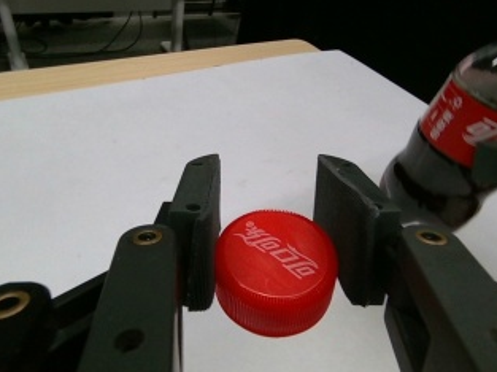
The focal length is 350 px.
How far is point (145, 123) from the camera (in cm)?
38.8
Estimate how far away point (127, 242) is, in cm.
6.9
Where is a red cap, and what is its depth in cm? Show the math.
Pixel: (275, 253)
Opposite edges: (277, 212), (277, 336)
Size in the image = 336 - 212 = 124 px
Physical size ≈ 3.1 cm
Depth = focal length * physical size / size in the image = 350 * 3.1 / 124 = 8.8 cm
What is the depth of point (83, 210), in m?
0.288
